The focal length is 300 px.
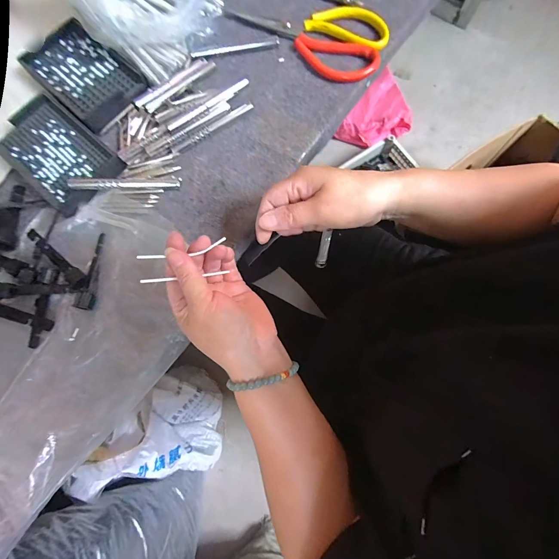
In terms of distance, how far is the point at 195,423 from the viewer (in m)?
0.818

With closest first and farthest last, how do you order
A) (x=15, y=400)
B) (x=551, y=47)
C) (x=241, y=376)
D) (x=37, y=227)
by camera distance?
1. (x=241, y=376)
2. (x=15, y=400)
3. (x=37, y=227)
4. (x=551, y=47)

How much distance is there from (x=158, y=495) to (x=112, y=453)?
204 mm

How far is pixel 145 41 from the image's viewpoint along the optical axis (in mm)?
355

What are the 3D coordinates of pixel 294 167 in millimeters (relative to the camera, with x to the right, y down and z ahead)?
(17, -130, 345)

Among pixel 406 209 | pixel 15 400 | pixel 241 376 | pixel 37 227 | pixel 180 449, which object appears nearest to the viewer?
pixel 241 376

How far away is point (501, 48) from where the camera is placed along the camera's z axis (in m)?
1.175

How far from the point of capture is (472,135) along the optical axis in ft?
3.503

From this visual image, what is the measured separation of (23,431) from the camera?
0.917ft

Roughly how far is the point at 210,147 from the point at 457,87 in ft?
3.875

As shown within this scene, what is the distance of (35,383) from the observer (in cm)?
29.4

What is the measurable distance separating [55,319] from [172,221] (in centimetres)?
15.9

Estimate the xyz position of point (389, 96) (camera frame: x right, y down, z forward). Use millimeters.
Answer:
(390, -650, 1050)

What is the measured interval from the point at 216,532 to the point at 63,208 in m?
0.866

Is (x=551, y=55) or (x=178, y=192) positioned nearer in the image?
(x=178, y=192)

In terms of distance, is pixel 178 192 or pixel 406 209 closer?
pixel 406 209

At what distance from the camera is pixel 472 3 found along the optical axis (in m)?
1.102

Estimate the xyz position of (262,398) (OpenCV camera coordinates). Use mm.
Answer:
(-14, 98, 243)

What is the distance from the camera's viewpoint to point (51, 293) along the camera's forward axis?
1.022ft

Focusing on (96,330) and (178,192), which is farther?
(178,192)

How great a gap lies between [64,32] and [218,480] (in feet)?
3.241

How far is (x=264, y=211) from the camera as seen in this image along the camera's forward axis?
0.880 feet

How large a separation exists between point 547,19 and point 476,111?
552mm
